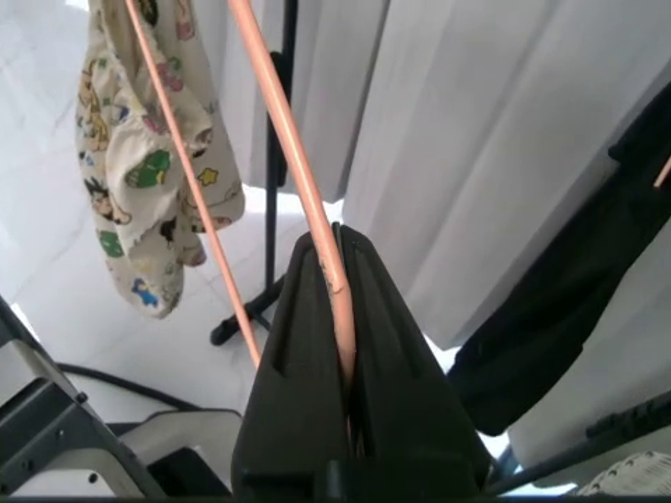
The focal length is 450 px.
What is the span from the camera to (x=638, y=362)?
0.845 meters

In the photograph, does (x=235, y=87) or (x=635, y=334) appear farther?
(x=235, y=87)

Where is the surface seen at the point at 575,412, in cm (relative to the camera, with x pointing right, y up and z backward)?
(50.3, -34.1, -99.5)

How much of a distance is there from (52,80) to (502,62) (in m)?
1.649

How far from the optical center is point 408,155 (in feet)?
3.248

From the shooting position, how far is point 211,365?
113.0 centimetres

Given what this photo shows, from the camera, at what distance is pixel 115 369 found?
3.541 ft

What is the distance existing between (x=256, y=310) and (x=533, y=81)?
32.51 inches

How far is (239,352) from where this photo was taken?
1.158 meters

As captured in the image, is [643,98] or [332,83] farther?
[332,83]

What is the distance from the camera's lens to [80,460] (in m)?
0.360

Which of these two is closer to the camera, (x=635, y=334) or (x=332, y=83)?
(x=635, y=334)

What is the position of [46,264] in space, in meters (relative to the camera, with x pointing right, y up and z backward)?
(-0.823, -0.038, -1.212)

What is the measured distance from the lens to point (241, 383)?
3.656ft

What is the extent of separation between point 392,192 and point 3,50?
1.747 meters

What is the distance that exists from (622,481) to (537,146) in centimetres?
55.1

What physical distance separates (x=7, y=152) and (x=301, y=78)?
3.456ft

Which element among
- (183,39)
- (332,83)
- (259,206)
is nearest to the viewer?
(183,39)

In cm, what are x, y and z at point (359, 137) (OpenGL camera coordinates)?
(5.8, 27.8, -110.9)

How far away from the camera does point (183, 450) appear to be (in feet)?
2.574

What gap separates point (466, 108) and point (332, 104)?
1.342 ft

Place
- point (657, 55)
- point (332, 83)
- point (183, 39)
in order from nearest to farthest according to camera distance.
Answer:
point (183, 39)
point (657, 55)
point (332, 83)

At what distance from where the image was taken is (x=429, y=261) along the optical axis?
1.102 m
